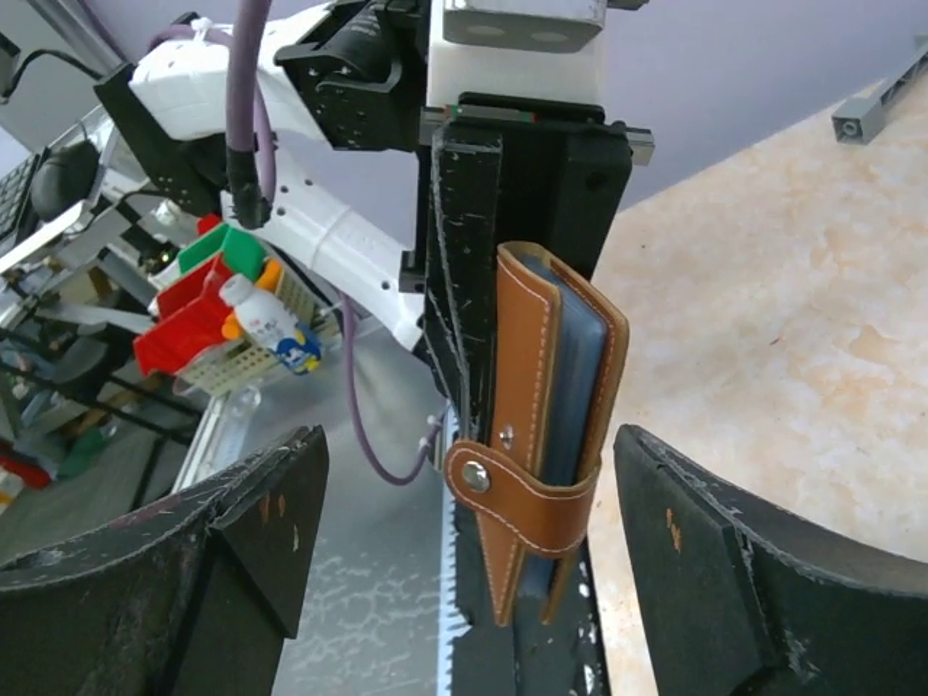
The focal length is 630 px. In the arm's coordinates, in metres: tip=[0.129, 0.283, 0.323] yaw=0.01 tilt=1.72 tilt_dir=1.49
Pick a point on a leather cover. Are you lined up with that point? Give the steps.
Leather cover: at (534, 514)
Going straight down, the gripper lands at: (532, 515)
Gap right in the image ~ 0.001 m
Gap up in the image ~ 0.000 m
Image right, in the arm's axes = (cos(yaw), sin(yaw)) = (cos(0.01), sin(0.01)) = (1.000, 0.010)
Image up, in the arm's axes = (-sin(yaw), cos(yaw)) = (-0.010, 1.000)
Move = gap right * image right + gap up * image up = 0.001 * (1.000, 0.010) + 0.000 * (-0.010, 1.000) = (0.001, 0.000) m
Goal = tip + move = (0.129, 0.283) + (0.001, 0.000) = (0.130, 0.283) m
Length of the move = sqrt(0.001**2 + 0.000**2) = 0.001 m
Lined up (within 0.02 m)? 0.001 < 0.02, so yes
